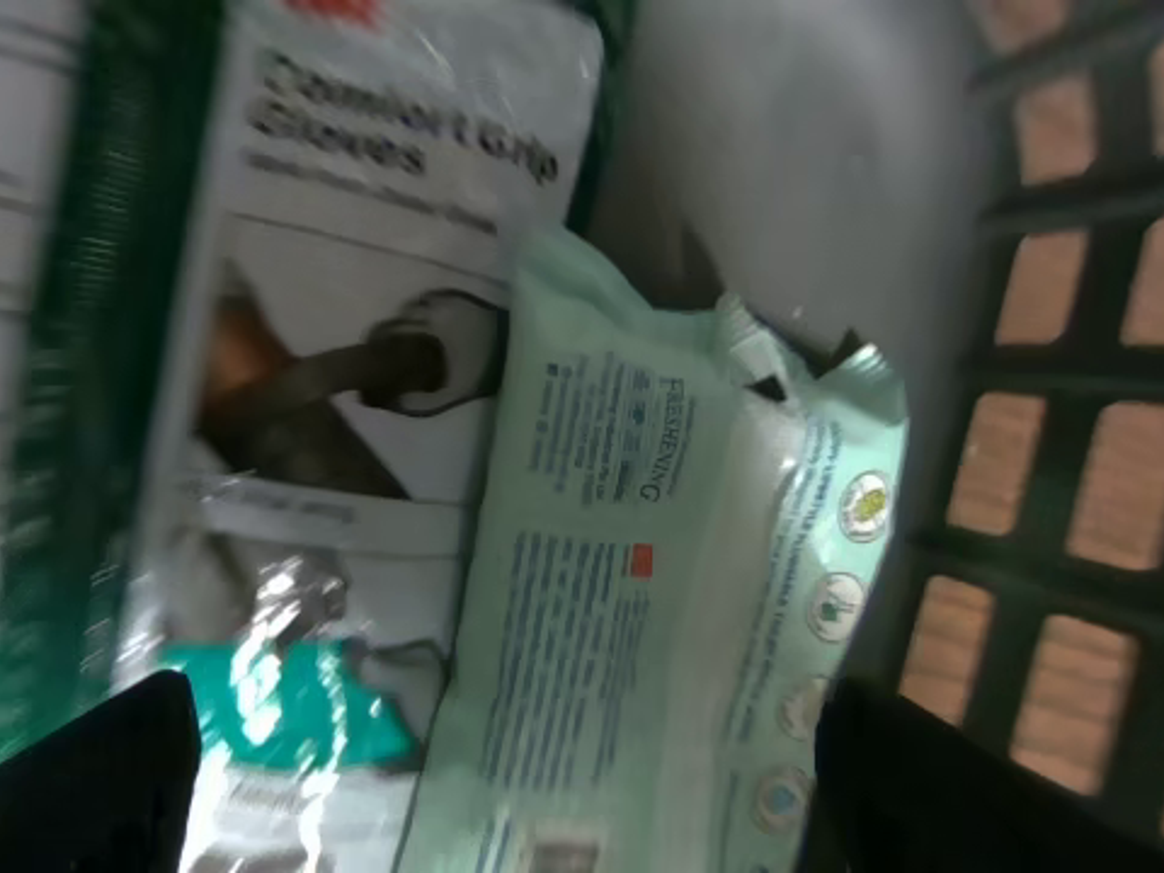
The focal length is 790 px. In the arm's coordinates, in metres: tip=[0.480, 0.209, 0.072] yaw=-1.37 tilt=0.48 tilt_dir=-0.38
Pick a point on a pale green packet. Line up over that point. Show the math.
Pale green packet: at (682, 537)
Spot straight below the gripper: (435, 625)
Offset right in the picture ≈ 0.038 m
Offset up in the picture ≈ 0.016 m
Picture right, in the arm's axes = (cos(yaw), sin(yaw)) = (cos(-1.37), sin(-1.37)) = (0.199, -0.980)
Picture up, in the arm's axes = (-sin(yaw), cos(yaw)) = (0.980, 0.199)
Move = offset right × picture right + offset up × picture up = 0.038 × (0.199, -0.980) + 0.016 × (0.980, 0.199) = (0.023, -0.034) m
New position = tip + move = (0.480, 0.209) + (0.023, -0.034) = (0.503, 0.175) m
Length of the move = √(0.023² + (-0.034)²) = 0.041 m
Lined up already (within 0.02 m)? 0.041 ≥ 0.02, so no
